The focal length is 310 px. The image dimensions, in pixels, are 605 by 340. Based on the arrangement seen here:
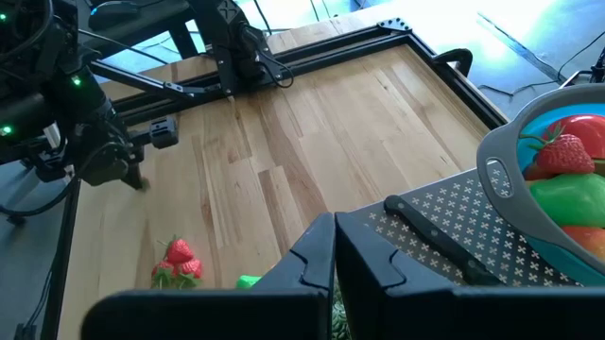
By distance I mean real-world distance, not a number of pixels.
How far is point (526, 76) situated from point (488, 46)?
342mm

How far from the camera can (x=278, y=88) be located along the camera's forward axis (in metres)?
0.651

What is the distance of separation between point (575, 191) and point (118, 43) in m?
0.808

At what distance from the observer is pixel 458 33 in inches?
84.06

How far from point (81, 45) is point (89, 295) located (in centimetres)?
33.6

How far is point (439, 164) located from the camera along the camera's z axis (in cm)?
49.9

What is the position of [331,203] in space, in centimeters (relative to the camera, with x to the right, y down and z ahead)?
(3.5, 5.3, 47.7)

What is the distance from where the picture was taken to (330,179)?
1.653ft

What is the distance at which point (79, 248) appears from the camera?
1.558 feet

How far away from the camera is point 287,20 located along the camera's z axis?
2.314 metres

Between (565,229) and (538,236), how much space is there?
55mm

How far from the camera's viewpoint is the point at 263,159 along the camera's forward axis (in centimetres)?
54.3

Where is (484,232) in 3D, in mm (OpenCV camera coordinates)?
(168, 60, 290)

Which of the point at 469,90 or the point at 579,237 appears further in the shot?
the point at 469,90

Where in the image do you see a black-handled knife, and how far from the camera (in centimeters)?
(435, 240), 27.9 centimeters

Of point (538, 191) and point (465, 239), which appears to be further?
point (465, 239)

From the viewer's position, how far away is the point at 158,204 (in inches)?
20.02

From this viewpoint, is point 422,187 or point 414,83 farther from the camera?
point 414,83
